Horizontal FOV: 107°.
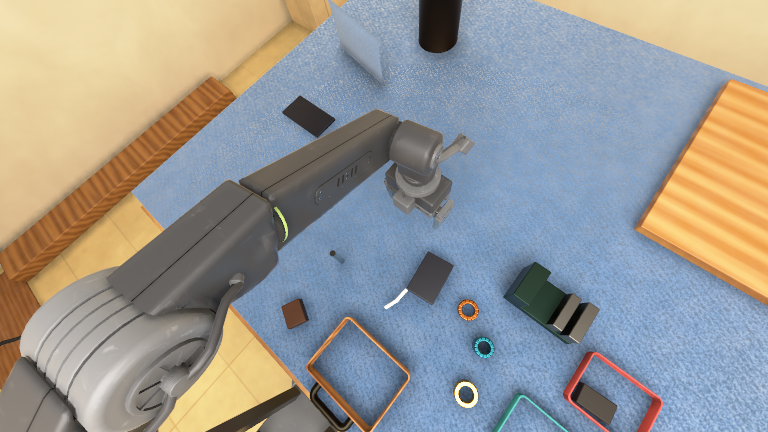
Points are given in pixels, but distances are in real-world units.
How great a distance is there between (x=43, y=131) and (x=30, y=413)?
6.588 feet

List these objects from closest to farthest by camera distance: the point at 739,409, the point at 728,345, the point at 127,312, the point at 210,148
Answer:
the point at 127,312
the point at 739,409
the point at 728,345
the point at 210,148

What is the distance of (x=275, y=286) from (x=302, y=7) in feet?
6.36

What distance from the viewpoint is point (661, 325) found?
0.51 m

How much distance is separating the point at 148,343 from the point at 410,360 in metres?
0.47

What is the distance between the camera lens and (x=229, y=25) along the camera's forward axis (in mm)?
1748

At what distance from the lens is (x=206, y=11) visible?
161.7 cm

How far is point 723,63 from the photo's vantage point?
1.38 meters

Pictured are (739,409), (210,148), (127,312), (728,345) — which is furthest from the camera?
(210,148)

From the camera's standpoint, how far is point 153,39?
59.42 inches

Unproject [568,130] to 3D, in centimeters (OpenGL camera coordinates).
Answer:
(43.6, 20.2, -67.3)

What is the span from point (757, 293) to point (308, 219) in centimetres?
77.3

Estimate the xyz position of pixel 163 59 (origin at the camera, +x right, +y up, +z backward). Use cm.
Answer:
(-123.3, 87.5, -159.3)

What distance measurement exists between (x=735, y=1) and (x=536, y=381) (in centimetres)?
185.4

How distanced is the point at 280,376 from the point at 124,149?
159.3 cm

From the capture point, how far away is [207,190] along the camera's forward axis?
28.64 inches

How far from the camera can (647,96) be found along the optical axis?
68.1cm

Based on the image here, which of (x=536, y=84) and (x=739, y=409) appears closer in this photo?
(x=739, y=409)

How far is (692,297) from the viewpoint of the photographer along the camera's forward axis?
524mm

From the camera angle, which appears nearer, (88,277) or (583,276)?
(88,277)

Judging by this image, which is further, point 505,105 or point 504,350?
point 505,105

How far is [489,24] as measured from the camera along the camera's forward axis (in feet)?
2.69

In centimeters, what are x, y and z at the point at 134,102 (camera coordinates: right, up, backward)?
(-140.6, 64.0, -160.5)
